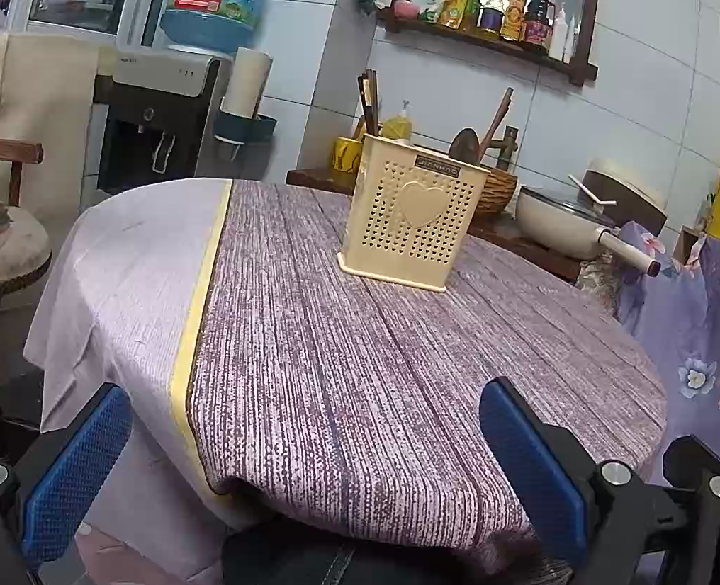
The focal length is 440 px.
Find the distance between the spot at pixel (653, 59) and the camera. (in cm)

Somewhere near 110.0 cm.

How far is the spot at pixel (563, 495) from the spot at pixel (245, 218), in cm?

They're about 55.6 cm apart.

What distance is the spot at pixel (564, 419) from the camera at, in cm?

31.8 cm, roughly.

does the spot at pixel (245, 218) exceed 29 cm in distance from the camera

yep

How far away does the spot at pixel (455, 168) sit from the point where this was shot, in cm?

Roughly 45.4 cm from the viewpoint.

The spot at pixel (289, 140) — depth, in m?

1.134 m from the camera.

